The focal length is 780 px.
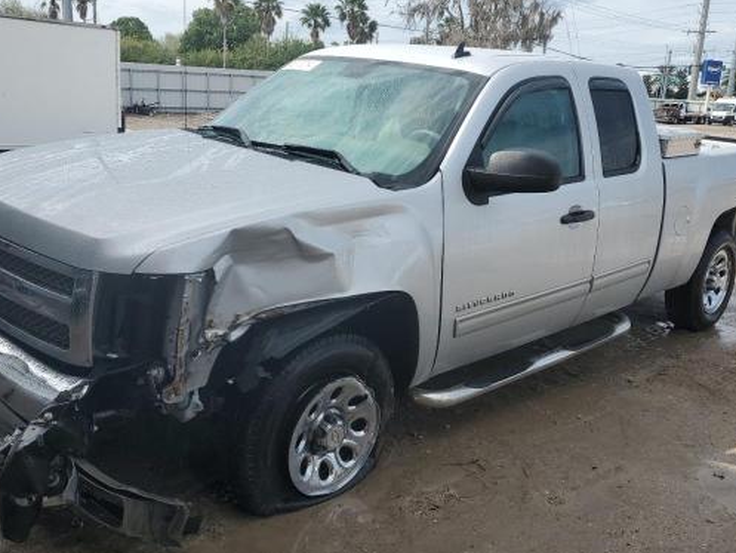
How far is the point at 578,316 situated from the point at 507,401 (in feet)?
2.17

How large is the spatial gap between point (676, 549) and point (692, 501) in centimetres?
46

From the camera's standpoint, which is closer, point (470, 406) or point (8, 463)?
point (8, 463)

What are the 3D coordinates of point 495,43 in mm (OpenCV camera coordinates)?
(6500, -11862, 39820)

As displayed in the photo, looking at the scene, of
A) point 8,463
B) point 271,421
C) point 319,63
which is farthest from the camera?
point 319,63

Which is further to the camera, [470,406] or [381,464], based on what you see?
[470,406]

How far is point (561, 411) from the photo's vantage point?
15.1 feet

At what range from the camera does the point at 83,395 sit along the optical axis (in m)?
2.61

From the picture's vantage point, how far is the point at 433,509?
3.46 meters

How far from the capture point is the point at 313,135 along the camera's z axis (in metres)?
3.86

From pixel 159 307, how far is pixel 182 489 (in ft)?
3.63

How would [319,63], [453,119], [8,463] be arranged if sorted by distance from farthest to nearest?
[319,63] → [453,119] → [8,463]

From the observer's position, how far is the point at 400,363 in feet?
11.9

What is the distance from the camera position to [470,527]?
132 inches

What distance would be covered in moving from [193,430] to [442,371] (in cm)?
140

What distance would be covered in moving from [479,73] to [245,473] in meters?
2.24

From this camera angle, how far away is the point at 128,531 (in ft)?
8.76

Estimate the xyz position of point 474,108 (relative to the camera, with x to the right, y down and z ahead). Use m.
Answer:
(0.51, -0.80, 3.75)

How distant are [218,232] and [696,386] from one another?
12.1 ft

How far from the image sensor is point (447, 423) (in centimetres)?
434

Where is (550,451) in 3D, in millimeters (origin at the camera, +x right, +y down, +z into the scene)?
(955, 916, 4082)

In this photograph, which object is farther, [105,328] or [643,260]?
[643,260]

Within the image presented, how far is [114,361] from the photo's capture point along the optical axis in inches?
105
